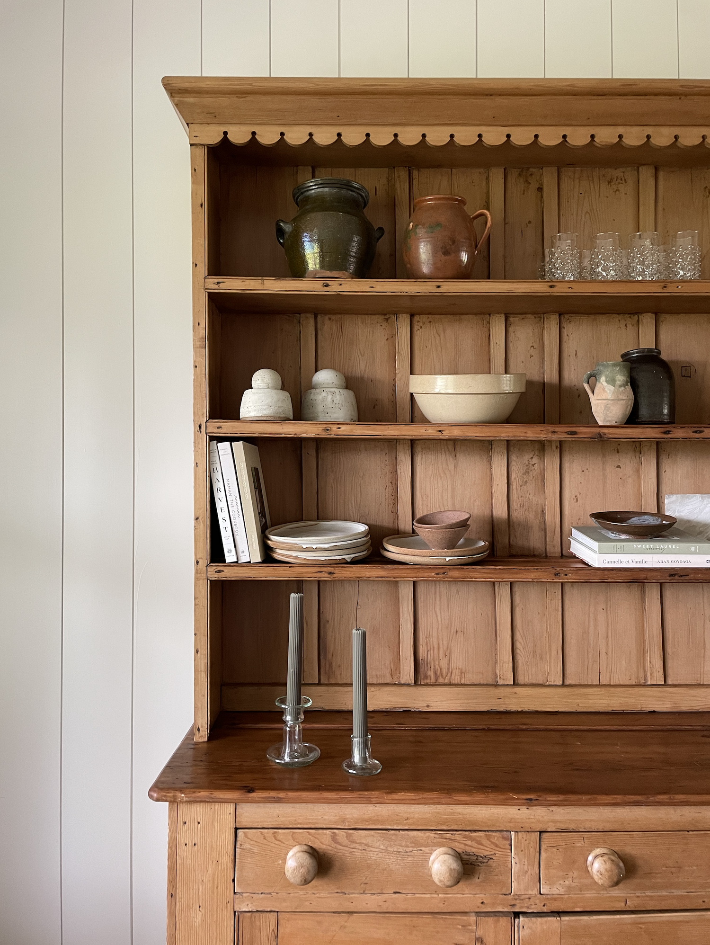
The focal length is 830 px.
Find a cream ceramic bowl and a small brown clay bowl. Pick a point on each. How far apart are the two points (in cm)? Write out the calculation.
Cream ceramic bowl: at (466, 397), depth ~ 177.1 cm
Small brown clay bowl: at (633, 523), depth ~ 177.8 cm
Offset across the image ~ 44.8 cm
Depth offset = 177.8 - 177.1 = 0.7 cm
Distance = sqrt(offset across the image**2 + depth offset**2) = sqrt(44.8**2 + 0.7**2) = 44.8 cm
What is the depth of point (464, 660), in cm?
196.0
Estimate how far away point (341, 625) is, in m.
1.964
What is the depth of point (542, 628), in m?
1.959
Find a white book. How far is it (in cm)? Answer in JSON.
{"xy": [233, 501], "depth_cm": 175.5}
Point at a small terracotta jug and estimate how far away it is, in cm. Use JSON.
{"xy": [442, 238], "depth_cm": 176.3}
